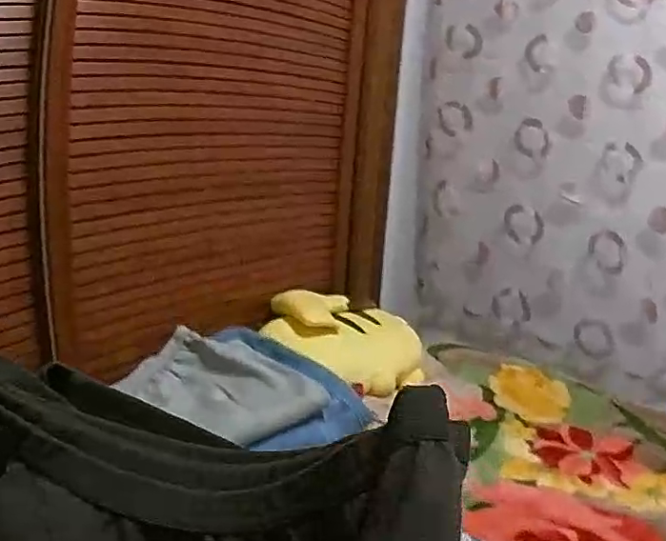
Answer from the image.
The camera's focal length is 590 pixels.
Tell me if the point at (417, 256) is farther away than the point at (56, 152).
yes
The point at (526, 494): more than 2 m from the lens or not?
no
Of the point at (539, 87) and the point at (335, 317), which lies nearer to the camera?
point at (335, 317)
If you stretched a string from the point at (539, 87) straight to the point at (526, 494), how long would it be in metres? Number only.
1.482
